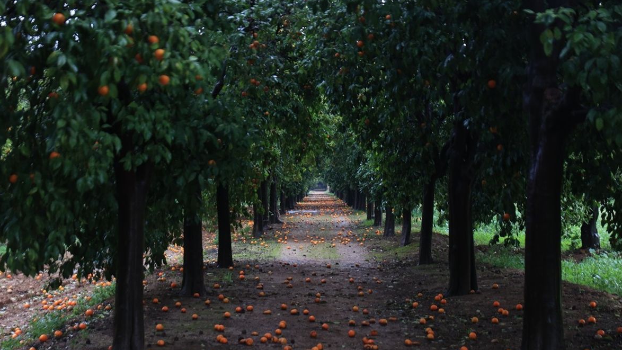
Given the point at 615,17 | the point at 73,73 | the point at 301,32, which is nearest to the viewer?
the point at 73,73

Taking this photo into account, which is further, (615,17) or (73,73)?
(615,17)

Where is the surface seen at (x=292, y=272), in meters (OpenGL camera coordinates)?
(-0.45, -2.35, -14.69)

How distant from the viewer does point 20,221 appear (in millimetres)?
4900

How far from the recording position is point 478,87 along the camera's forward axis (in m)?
7.62

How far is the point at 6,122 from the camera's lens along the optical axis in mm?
4923

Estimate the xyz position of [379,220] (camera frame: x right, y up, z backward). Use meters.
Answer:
(3.37, -2.21, -29.91)

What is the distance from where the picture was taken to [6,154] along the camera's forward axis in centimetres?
539

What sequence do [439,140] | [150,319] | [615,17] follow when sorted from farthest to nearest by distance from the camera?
1. [439,140]
2. [150,319]
3. [615,17]

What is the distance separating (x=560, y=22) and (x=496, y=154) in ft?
8.45

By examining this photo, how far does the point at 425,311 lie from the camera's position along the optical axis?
10063mm

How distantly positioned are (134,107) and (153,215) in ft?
8.80

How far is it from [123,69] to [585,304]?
25.0ft

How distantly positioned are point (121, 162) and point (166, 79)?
6.21ft

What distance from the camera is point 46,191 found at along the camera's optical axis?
16.3 feet

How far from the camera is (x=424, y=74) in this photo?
8.13m

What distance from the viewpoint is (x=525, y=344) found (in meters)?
6.64

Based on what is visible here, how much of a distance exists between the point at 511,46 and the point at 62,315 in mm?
8769

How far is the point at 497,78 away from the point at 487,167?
1.88m

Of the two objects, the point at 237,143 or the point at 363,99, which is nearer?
the point at 237,143

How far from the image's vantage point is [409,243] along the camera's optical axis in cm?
1996

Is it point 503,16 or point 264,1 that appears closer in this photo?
point 503,16

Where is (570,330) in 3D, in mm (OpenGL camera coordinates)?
(3286, -1967, -7732)
